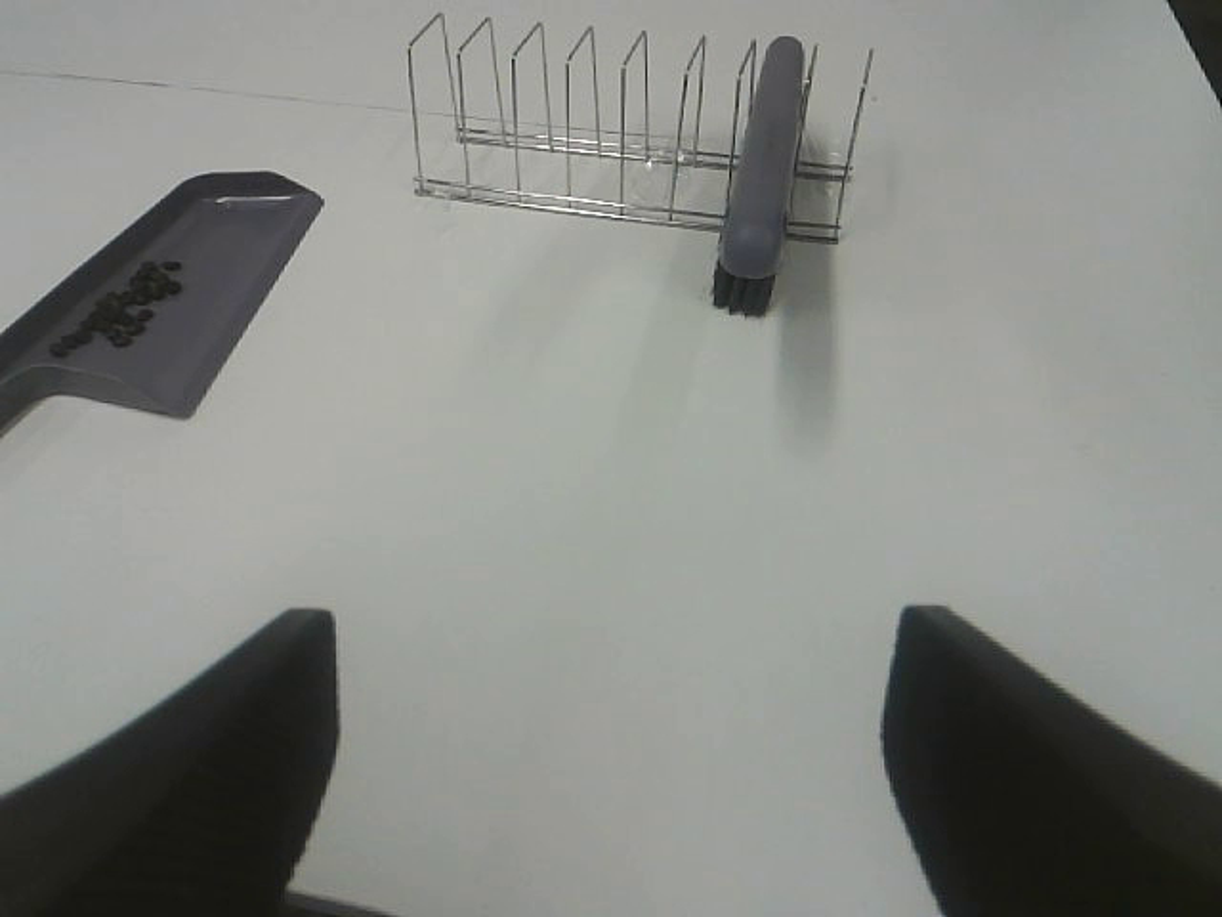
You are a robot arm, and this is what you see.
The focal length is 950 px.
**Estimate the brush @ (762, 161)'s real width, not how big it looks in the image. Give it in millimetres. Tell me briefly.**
About 30 millimeters, judging by the image.

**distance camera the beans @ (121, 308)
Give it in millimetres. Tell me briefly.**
The depth is 570 millimeters.

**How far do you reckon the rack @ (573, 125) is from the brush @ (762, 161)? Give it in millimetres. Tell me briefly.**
Somewhere around 281 millimeters.

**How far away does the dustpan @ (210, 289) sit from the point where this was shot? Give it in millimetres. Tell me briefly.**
I'd estimate 589 millimeters.

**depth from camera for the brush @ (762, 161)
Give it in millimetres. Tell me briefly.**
The camera is 501 millimeters from the brush @ (762, 161).

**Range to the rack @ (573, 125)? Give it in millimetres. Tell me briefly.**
I'd estimate 743 millimeters.

